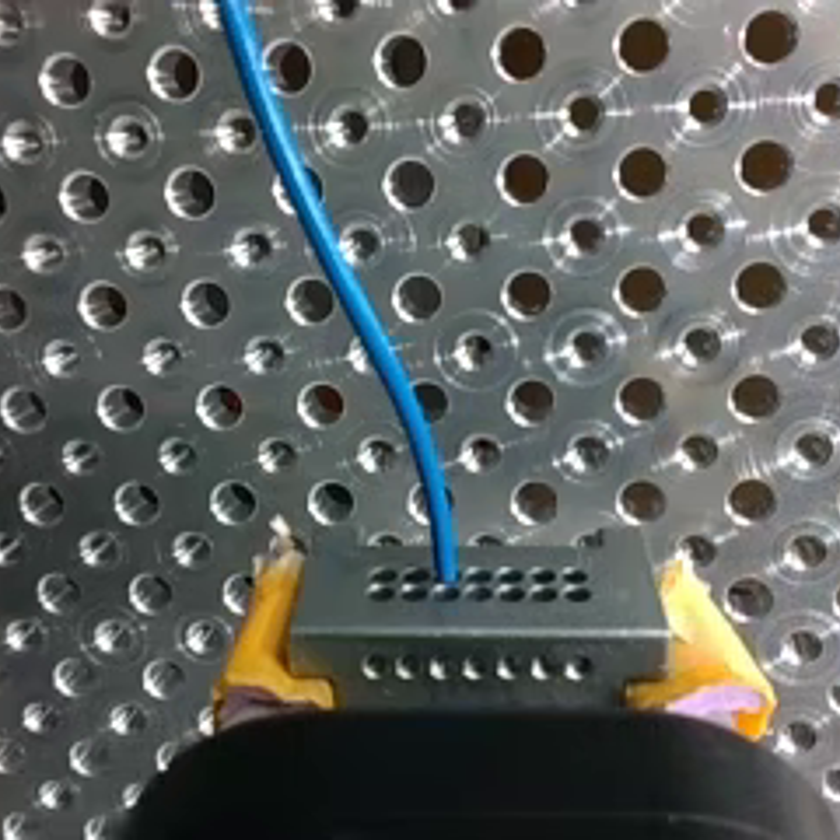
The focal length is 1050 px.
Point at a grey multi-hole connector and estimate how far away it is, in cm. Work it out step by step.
Location: (533, 638)
Opposite edges: (295, 619), (663, 619)
Apparent span = 663 - 295 = 368 px
Real span ≈ 4.3 cm
Distance = focal length · real span / apparent span = 1050 · 4.3 / 368 = 12.3 cm
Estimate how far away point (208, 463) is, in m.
0.207
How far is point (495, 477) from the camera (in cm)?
20.1
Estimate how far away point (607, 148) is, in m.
0.179
